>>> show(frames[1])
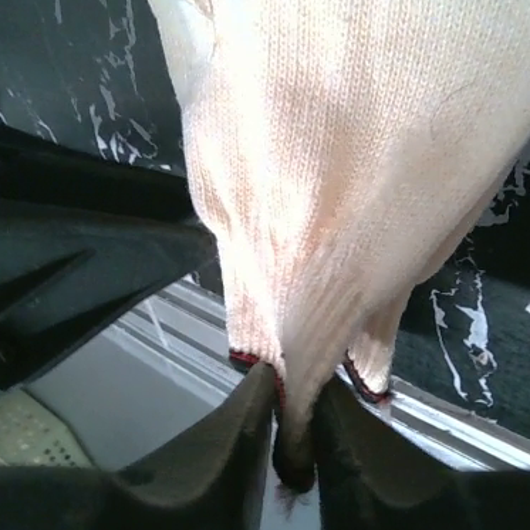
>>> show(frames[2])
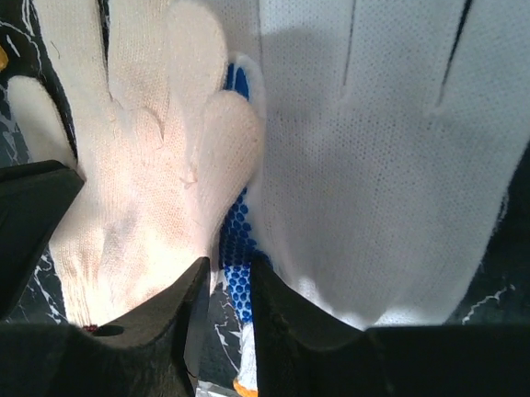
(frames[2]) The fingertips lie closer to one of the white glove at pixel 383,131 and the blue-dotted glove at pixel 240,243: the blue-dotted glove.
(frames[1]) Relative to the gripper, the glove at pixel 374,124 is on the right.
